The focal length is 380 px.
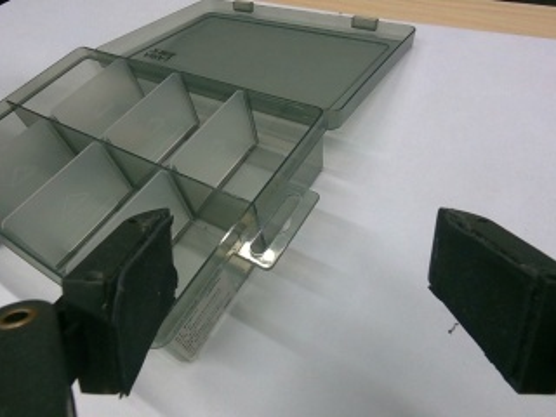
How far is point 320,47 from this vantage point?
28.9 centimetres

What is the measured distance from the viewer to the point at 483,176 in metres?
0.199

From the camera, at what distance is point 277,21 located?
32.3 centimetres

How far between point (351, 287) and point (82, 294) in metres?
0.130

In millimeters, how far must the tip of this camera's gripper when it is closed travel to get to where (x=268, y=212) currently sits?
47

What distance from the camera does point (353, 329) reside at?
161mm

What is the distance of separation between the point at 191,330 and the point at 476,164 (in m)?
0.168

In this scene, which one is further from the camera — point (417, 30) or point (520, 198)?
point (417, 30)

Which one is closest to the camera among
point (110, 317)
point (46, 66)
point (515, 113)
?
point (110, 317)

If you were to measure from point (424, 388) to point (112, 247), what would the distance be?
128 millimetres

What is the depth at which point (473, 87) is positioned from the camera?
0.242 m

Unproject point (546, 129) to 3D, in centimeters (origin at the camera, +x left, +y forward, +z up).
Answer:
(-15.0, 21.2, 4.4)

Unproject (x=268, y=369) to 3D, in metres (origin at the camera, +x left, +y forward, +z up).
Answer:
(0.004, 0.156, -0.066)

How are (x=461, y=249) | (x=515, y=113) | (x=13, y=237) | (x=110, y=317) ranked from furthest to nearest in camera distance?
(x=515, y=113), (x=13, y=237), (x=461, y=249), (x=110, y=317)

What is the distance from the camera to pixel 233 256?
15.2 cm

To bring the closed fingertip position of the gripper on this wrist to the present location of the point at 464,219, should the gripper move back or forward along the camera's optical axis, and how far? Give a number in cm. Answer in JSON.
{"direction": "back", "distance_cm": 2.4}

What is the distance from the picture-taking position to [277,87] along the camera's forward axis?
0.265m

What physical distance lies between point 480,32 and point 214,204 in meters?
0.239

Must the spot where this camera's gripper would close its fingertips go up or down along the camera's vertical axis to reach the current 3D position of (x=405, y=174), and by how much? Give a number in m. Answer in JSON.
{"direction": "up", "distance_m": 0.025}

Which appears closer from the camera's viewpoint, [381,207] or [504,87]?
[381,207]

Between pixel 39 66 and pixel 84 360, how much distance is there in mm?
367

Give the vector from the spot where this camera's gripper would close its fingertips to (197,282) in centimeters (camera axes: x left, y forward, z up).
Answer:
(3.7, 2.7, -2.1)

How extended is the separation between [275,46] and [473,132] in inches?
6.48

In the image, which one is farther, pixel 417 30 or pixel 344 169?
pixel 417 30

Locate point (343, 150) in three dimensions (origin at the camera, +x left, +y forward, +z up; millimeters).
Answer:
(-38, 225, 34)

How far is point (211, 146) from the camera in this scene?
0.199 m

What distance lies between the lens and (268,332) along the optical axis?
0.165 meters
